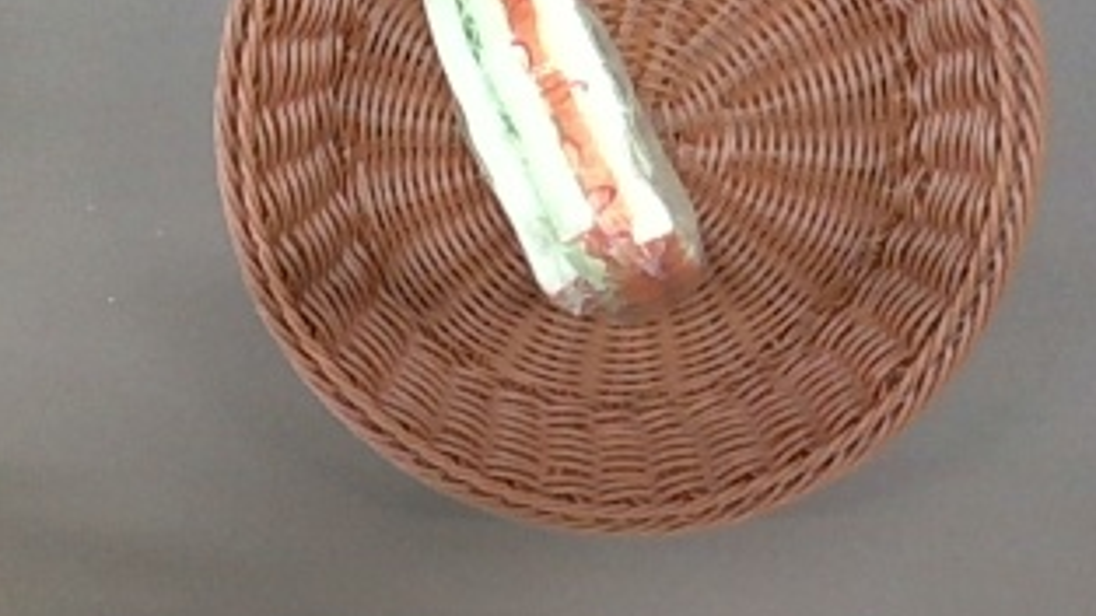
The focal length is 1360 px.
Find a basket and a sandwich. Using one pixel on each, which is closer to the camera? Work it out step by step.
Basket: pixel (835, 299), depth ~ 54.0 cm
Sandwich: pixel (558, 117), depth ~ 43.8 cm
Comparison: 43.8 < 54.0
Answer: sandwich
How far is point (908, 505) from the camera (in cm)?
58.1
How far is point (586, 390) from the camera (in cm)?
55.7
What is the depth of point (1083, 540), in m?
0.583
